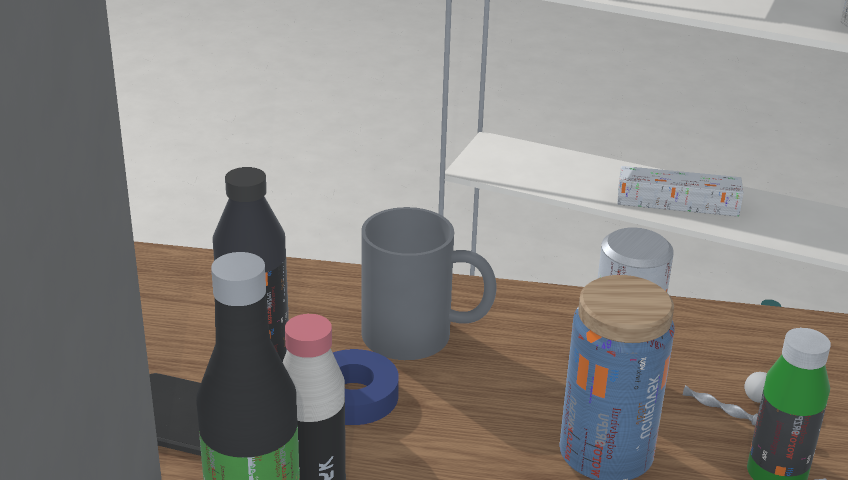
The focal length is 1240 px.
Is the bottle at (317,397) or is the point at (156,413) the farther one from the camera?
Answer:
The farther one is the point at (156,413).
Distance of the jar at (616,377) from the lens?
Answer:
833mm, roughly.
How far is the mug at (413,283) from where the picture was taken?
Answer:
Close to 966mm.
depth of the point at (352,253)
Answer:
The depth is 2286mm.
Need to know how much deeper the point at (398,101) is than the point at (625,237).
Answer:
Depth difference is 1922mm.
